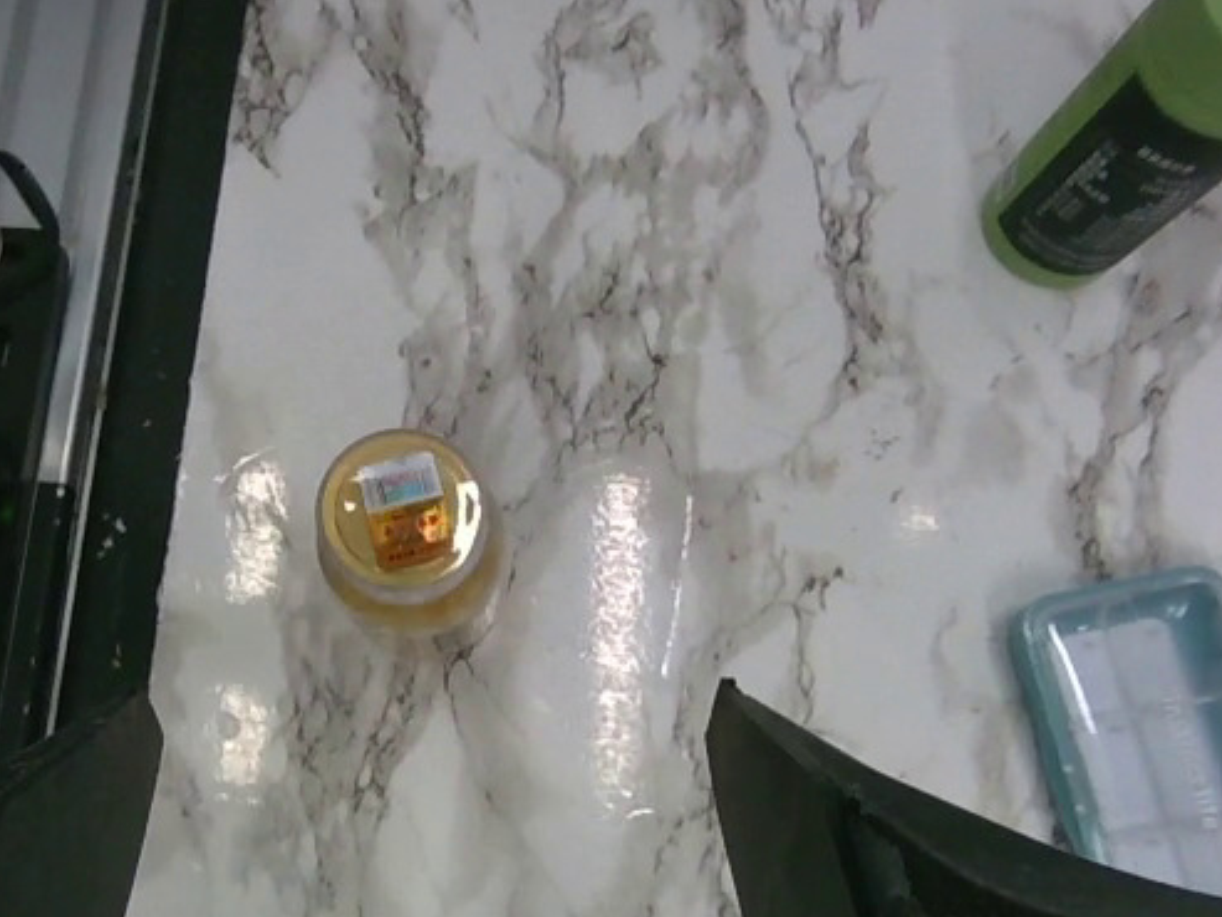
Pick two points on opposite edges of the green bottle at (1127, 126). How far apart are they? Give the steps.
Real span ≈ 4.8 cm
Endpoints: (1079, 83), (1205, 195)
Apparent span = √((1205 − 1079)² + (195 − 83)²) = 169 px
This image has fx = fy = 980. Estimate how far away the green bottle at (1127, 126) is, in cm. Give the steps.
Distance = focal length × real span ÷ apparent span = 980 × 4.8 ÷ 169 = 27.8 cm
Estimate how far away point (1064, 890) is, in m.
0.073
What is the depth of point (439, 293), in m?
0.337
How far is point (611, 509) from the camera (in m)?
0.322
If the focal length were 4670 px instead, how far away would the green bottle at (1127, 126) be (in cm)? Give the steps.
Distance = focal length × real span ÷ apparent span = 4670 × 4.8 ÷ 169 = 132.6 cm
